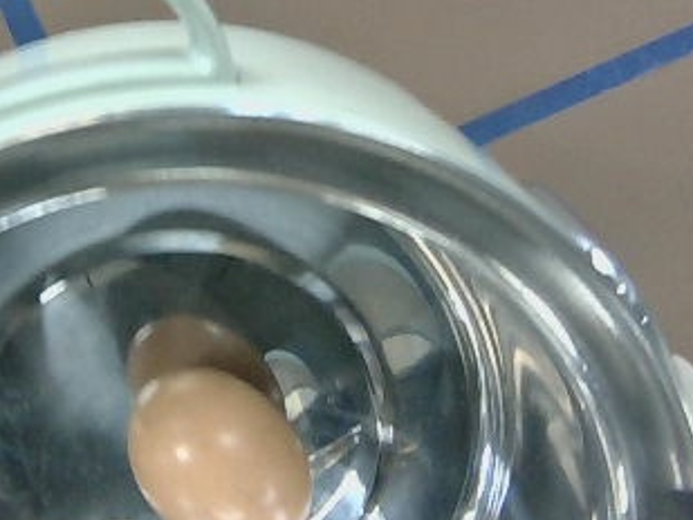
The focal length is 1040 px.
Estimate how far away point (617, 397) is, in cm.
23.9
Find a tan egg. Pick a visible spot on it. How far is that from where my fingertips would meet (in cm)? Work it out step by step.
Where the fingertips would meet: pixel (335, 519), depth ≈ 16.0 cm
Tan egg: pixel (216, 456), depth ≈ 26.4 cm
Forward = object depth - fingertip depth = 26.4 - 16.0 = 10.4 cm
Right of the fingertips ≈ -2.3 cm
Down from the fingertips ≈ 2.2 cm
Distance = sqrt(forward^2 + right^2 + down^2) = sqrt(10.4^2 + (-2.3)^2 + 2.2^2) = 10.9 cm
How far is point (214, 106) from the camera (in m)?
0.21
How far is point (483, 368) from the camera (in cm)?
29.3
